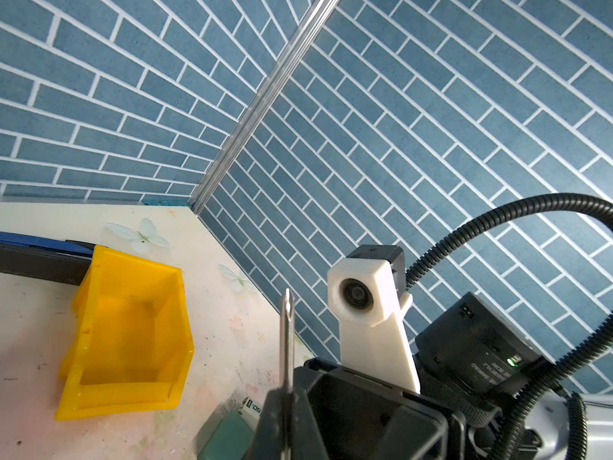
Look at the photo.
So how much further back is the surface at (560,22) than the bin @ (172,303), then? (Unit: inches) 6.6 in
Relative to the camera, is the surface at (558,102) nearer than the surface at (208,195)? yes
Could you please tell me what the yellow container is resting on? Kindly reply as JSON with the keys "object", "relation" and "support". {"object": "yellow container", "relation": "on", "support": "white tabletop"}
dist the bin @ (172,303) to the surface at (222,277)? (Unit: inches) 10.0 in
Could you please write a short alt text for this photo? A robot arm's equipment and a yellow bin at a white table, with blue brick-patterned walls behind.
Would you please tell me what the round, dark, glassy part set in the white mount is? A camera lens
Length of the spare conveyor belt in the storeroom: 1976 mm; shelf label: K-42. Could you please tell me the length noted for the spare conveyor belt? 1976 mm
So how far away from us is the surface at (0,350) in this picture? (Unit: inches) 9.4 in
